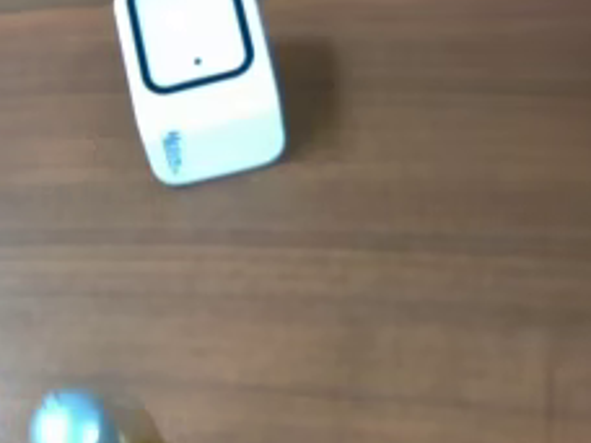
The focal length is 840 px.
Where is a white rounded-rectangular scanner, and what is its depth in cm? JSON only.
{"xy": [182, 3], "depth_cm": 54.0}
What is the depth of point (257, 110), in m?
0.527
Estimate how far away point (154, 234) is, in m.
0.561
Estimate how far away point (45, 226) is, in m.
0.583
